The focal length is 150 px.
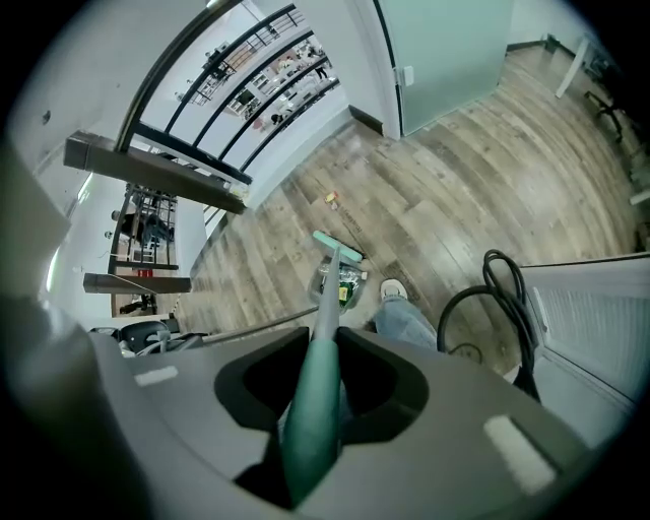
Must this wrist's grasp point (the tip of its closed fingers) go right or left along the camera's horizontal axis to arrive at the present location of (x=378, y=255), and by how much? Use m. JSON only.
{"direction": "right", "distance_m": 0.254}

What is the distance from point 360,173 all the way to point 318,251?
484 mm

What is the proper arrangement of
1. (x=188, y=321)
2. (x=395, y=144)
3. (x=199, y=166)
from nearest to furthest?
(x=395, y=144) < (x=199, y=166) < (x=188, y=321)

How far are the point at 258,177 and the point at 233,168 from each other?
0.191 metres

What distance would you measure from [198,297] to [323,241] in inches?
69.06

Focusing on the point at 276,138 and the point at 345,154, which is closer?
the point at 345,154

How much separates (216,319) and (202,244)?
1.420 meters

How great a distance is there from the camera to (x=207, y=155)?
67.5 centimetres

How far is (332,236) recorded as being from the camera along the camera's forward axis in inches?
31.53

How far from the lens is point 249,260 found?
3.507ft

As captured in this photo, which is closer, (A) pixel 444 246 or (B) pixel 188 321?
(A) pixel 444 246

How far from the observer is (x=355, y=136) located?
792mm

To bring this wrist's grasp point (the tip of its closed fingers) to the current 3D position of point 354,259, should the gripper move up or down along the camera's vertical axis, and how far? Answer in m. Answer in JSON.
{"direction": "up", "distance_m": 0.039}

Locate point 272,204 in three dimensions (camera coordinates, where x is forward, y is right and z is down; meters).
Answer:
(1.016, -0.366, -0.360)

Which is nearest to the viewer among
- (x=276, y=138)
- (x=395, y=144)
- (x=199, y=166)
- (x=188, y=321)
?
(x=395, y=144)

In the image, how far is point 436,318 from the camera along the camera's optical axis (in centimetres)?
55.5

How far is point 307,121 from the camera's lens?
84.5 cm

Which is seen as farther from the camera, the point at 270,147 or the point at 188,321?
the point at 188,321

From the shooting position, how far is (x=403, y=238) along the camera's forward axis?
2.131ft

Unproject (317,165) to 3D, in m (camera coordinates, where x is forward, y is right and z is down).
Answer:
(0.886, -0.049, -0.573)

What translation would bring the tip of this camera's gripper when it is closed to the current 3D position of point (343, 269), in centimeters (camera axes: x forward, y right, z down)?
(63.8, 9.8, 1.3)

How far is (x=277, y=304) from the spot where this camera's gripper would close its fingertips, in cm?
89.9

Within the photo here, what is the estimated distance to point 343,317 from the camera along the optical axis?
0.737m

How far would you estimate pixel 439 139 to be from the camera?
1.920 ft

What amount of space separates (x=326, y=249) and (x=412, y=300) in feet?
1.590

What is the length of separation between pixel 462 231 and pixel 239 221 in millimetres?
1475

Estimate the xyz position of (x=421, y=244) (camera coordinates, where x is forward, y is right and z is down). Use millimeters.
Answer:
(613, 427, -52)
